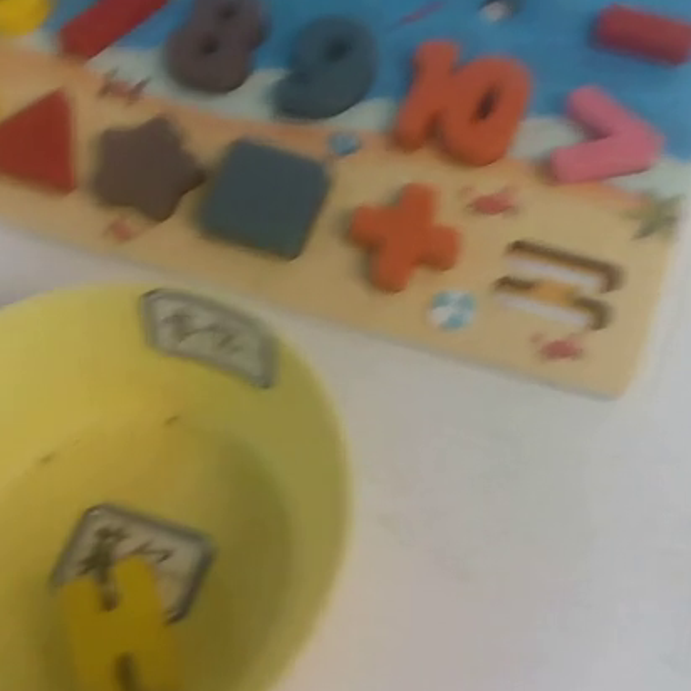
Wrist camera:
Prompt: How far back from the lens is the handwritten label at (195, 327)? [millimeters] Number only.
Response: 257

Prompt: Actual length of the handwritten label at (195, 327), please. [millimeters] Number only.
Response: 37

